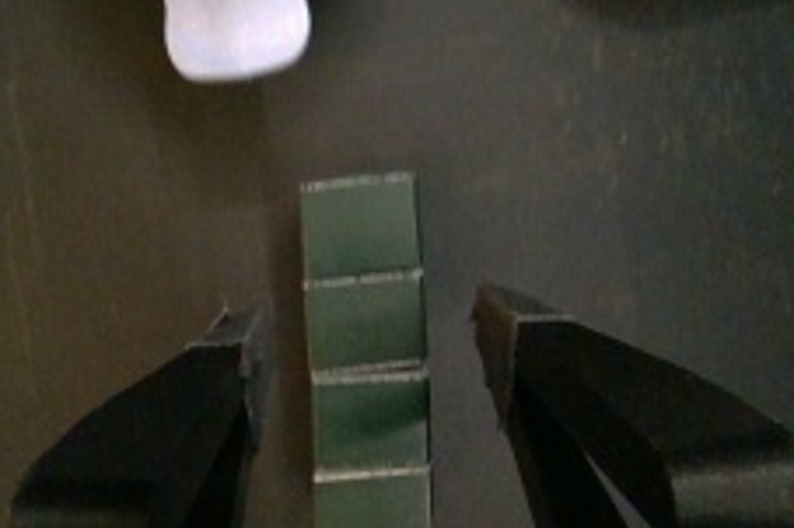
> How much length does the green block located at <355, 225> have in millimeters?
28 mm
